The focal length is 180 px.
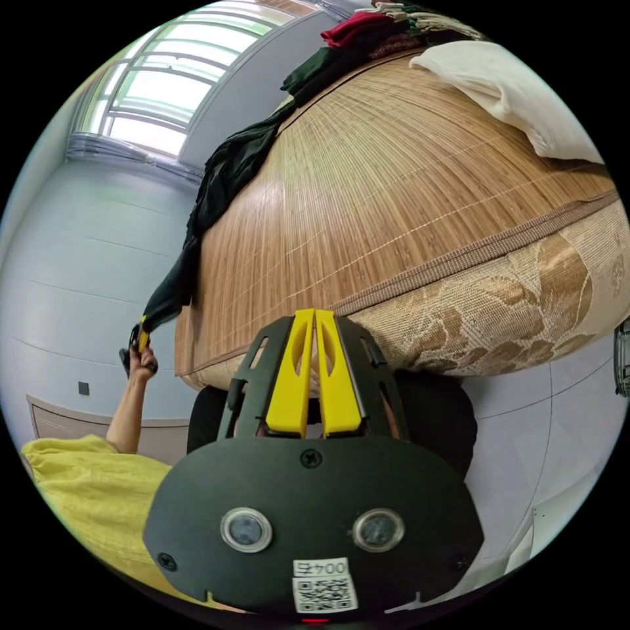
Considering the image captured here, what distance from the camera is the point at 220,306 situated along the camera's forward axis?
0.457m

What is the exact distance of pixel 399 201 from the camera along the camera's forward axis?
0.149 metres

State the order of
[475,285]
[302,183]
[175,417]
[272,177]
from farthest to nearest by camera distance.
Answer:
[175,417], [272,177], [302,183], [475,285]

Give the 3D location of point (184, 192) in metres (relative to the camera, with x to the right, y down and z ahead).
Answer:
(-1.768, -1.689, 1.688)

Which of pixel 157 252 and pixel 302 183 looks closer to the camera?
pixel 302 183

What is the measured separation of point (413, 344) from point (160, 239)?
2.424 meters

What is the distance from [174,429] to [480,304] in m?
2.055

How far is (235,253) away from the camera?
454 mm

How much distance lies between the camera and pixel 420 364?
0.463 ft

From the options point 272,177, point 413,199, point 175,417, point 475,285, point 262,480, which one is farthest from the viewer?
point 175,417

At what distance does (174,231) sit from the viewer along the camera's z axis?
5.225 feet

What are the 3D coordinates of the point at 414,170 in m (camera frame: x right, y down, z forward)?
(0.103, -0.158, 0.139)

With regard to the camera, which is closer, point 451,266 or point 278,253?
point 451,266

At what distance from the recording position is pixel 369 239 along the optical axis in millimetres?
168

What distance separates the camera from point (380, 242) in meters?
0.158

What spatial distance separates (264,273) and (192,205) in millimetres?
2552

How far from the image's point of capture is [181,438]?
119.7 cm

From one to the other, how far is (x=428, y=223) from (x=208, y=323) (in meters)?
0.599

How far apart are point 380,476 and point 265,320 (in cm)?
26.4

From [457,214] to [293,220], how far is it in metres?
0.240

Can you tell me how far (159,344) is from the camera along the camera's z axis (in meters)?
1.331

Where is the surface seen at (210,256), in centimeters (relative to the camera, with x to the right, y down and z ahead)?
(-46.6, -27.8, 69.2)

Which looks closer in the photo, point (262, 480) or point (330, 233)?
point (262, 480)
